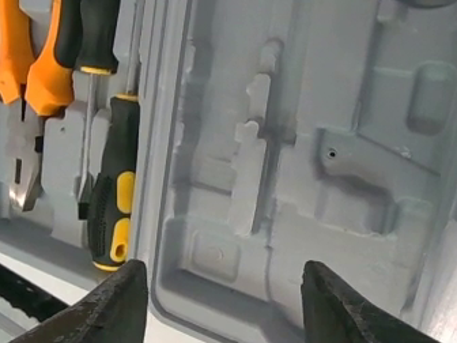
If the arm reached for the image centre instead of the grey case @ [317, 124], which way would it need to shift to reach the grey case @ [317, 124], right or left?
(1) left
(2) right
(2) right
Is a left pan the correct fix for the grey case @ [317, 124] being off-centre?
(1) no
(2) yes
(1) no
